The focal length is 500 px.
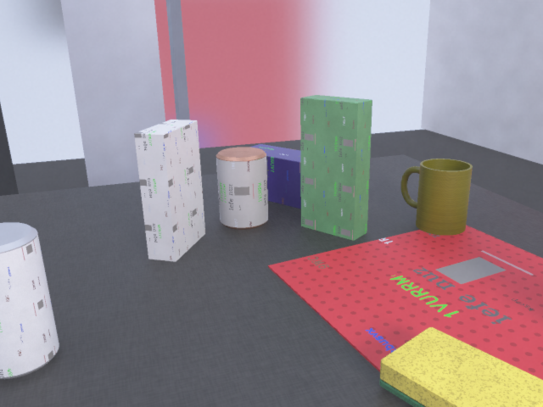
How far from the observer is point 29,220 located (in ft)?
2.659

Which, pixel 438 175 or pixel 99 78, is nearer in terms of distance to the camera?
pixel 438 175

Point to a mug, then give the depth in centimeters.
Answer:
(440, 195), 68.8 centimeters

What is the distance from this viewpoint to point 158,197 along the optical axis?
2.063ft

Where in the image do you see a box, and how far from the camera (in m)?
(335, 164), 0.685 m

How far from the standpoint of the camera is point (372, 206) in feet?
2.732

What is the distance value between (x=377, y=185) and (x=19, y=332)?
67.0cm

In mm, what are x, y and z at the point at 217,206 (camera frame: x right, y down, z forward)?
(-90, 5, 852)

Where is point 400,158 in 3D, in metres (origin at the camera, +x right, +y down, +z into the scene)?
(0.292, -0.103, 1.132)

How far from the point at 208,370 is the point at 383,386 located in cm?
15.1

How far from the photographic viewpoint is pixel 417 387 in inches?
14.99

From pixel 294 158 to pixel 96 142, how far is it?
0.989 m

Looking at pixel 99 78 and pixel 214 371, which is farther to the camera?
pixel 99 78

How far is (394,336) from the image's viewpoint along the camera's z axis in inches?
18.87

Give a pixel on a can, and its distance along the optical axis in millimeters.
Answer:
[243,187], 726 millimeters

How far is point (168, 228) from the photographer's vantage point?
25.19 inches

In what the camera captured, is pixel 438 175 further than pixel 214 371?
Yes

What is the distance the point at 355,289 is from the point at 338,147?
0.204 m

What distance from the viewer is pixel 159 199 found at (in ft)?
2.066

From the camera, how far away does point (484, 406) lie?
351 millimetres
